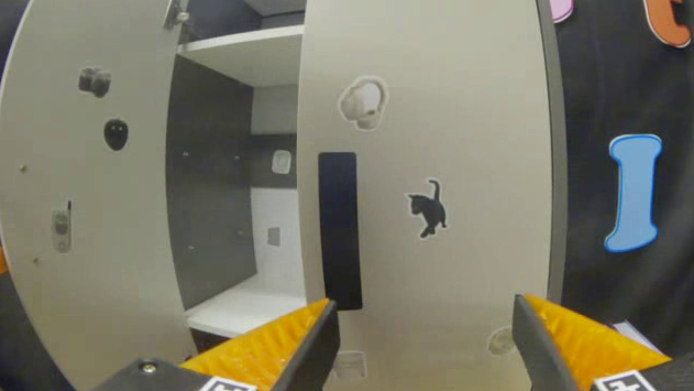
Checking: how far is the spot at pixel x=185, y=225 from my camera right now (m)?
0.495
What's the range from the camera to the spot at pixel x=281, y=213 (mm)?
707
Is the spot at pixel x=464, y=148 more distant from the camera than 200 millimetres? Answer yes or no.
Yes.
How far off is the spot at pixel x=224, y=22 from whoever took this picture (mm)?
511
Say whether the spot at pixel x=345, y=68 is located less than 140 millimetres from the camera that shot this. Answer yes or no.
No.
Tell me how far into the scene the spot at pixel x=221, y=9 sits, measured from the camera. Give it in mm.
492
